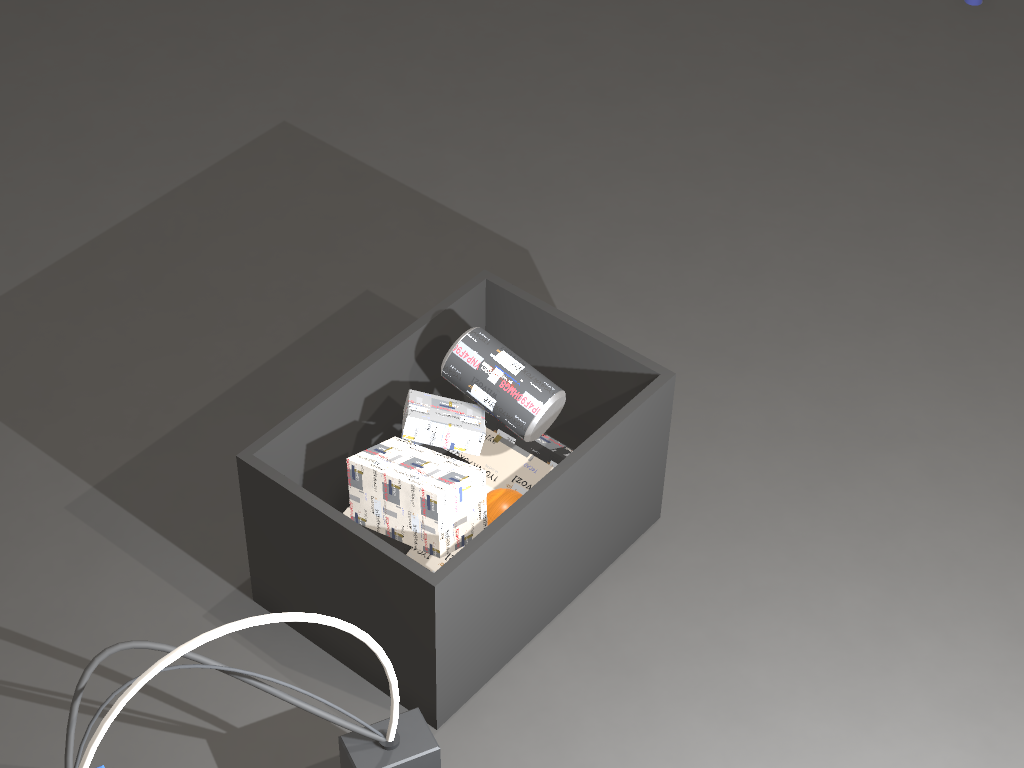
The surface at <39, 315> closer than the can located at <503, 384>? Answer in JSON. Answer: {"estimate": false}
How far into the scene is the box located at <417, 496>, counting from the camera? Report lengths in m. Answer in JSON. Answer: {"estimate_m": 1.76}
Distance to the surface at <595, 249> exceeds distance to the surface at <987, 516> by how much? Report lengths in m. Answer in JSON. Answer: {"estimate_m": 0.34}
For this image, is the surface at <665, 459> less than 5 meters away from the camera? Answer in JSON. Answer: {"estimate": true}
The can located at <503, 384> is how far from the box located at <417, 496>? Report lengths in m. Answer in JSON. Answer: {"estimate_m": 0.18}
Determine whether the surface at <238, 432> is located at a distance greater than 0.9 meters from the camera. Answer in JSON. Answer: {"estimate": true}
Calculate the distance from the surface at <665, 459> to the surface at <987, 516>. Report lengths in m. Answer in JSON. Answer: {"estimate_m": 0.38}
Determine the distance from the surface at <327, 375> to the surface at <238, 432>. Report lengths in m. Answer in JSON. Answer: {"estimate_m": 0.14}
